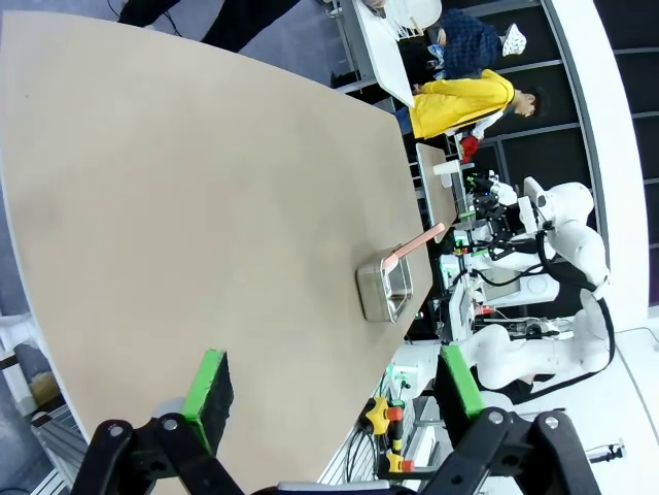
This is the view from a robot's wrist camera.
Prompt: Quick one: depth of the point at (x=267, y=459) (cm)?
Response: 38.6

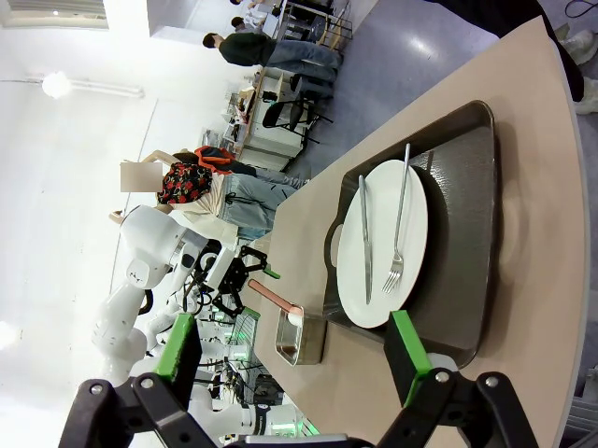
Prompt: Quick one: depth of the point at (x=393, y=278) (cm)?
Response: 45.3

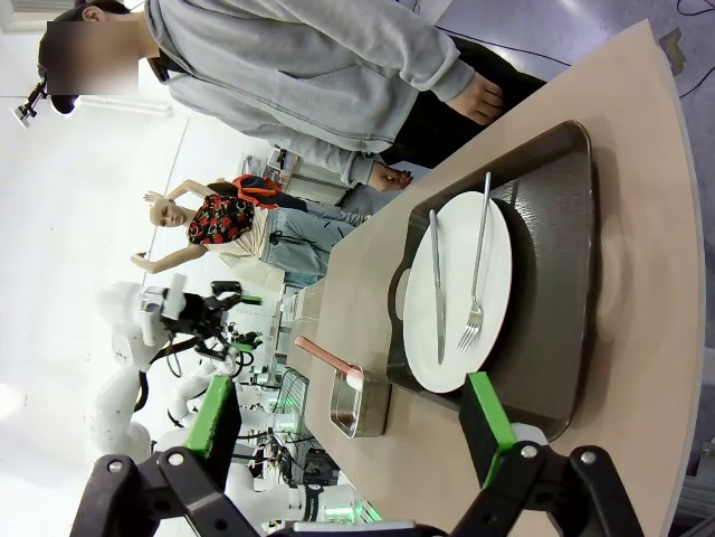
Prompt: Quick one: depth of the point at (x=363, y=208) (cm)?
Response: 412.5

